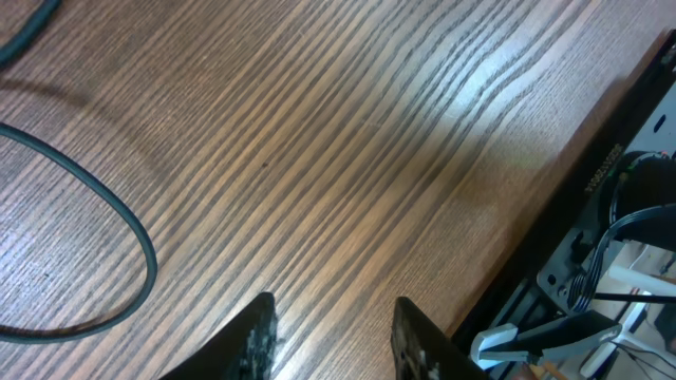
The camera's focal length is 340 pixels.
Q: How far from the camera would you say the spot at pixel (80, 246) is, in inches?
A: 6.0
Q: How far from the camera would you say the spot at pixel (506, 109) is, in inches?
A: 9.2
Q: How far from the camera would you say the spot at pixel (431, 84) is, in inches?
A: 8.1
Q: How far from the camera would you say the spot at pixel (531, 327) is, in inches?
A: 10.4
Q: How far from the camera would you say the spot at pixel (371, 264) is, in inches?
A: 8.5
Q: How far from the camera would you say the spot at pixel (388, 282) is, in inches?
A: 8.9
